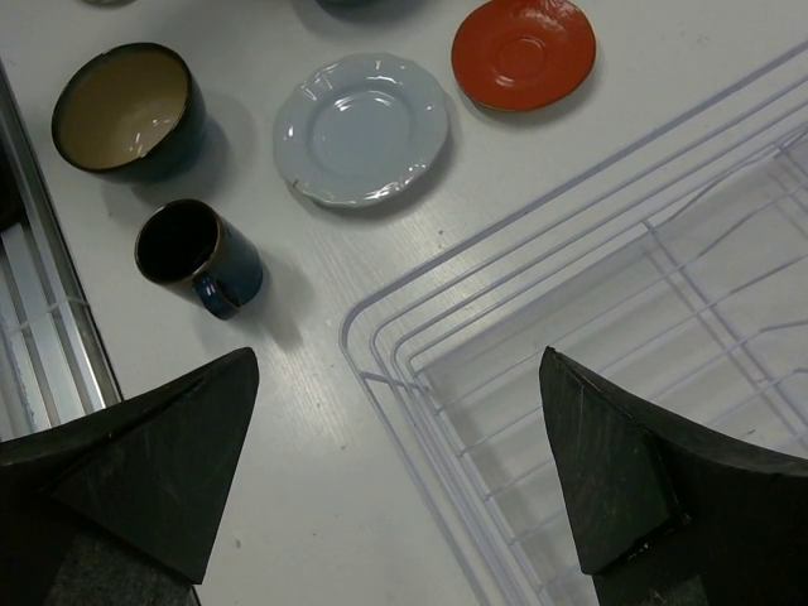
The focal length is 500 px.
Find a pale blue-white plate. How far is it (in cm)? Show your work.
Location: (362, 126)
Endpoints: (294, 186), (428, 72)
Span in the image = √((428 - 294)² + (186 - 72)²) = 176 px
Physical span ≈ 14.9 cm
Distance from the camera = focal length × physical span / span in the image = 500 × 14.9 / 176 = 42.3 cm
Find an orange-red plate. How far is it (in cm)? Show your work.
Location: (523, 53)
Endpoints: (452, 55), (595, 55)
Span in the image = 595 - 452 = 143 px
Physical span ≈ 11.6 cm
Distance from the camera = focal length × physical span / span in the image = 500 × 11.6 / 143 = 40.6 cm
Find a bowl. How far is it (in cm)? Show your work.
Location: (128, 123)
Endpoints: (60, 152), (195, 84)
Span in the image = √((195 - 60)² + (152 - 84)²) = 151 px
Physical span ≈ 12.3 cm
Distance from the camera = focal length × physical span / span in the image = 500 × 12.3 / 151 = 40.7 cm
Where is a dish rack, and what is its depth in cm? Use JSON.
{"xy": [658, 268], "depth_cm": 35.4}
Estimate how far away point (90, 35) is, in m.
0.524
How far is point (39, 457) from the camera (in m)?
0.070
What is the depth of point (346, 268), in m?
0.394
